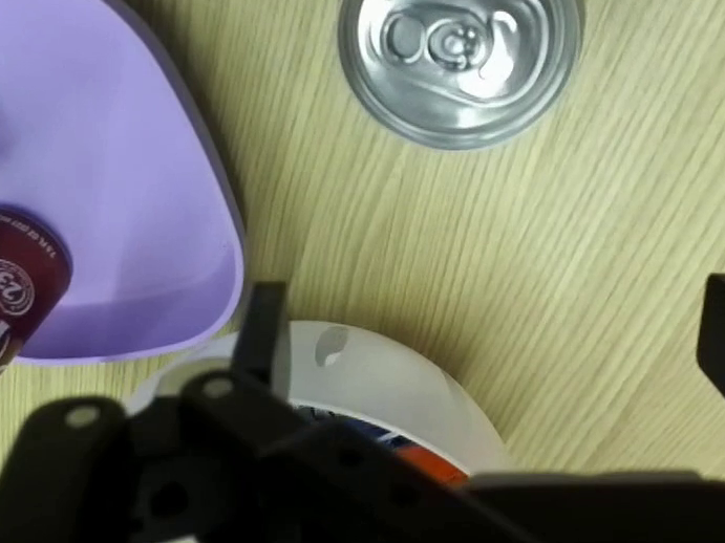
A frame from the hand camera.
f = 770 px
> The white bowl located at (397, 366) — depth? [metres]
0.299
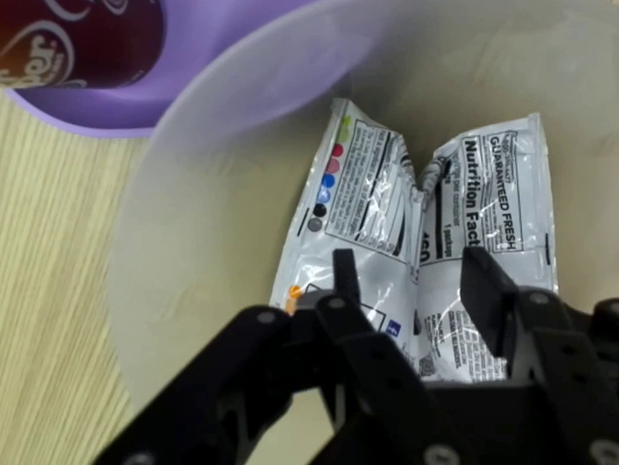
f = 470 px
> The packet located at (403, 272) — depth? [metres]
0.186
